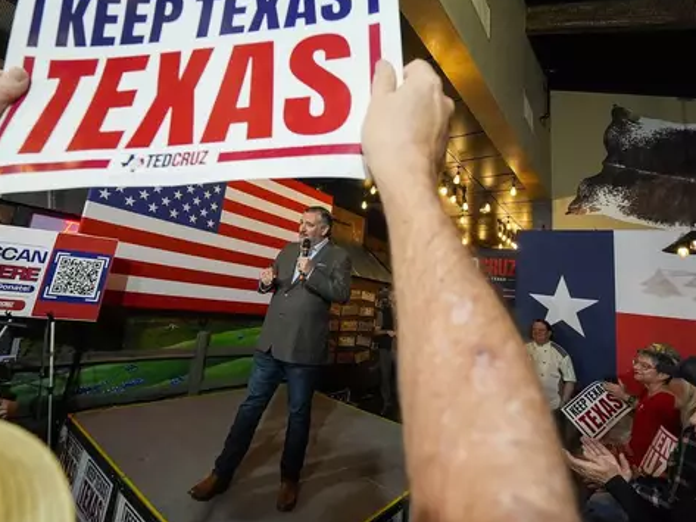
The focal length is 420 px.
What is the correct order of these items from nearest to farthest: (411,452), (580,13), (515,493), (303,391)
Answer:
(515,493)
(411,452)
(303,391)
(580,13)

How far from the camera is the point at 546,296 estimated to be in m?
3.48

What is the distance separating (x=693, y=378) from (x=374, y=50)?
2468 mm

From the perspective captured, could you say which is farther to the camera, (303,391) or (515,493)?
(303,391)

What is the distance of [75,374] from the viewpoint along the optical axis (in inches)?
157

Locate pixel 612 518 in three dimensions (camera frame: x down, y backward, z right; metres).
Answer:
(1.15, -1.77, 1.18)

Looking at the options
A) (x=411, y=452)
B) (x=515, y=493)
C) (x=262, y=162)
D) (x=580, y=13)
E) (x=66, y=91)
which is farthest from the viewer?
(x=580, y=13)

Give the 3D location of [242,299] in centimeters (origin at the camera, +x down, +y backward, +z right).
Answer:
(48, -542, -131)

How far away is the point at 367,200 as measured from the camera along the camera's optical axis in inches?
295

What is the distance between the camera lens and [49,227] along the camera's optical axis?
4.04 meters

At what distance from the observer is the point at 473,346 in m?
0.31

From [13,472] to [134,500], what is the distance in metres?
2.18

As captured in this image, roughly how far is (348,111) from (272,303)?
1.90 metres

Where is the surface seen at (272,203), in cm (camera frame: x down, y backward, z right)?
(-75, -557, -96)

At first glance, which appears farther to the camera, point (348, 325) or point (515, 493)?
point (348, 325)

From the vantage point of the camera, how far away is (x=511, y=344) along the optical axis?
1.05 feet

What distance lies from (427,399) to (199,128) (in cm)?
58

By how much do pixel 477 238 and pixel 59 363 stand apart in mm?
7462

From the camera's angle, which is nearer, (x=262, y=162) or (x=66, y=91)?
(x=262, y=162)

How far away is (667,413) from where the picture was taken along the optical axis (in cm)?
219

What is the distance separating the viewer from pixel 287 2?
765 millimetres

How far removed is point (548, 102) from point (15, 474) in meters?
7.36

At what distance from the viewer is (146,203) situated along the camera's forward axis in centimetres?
450
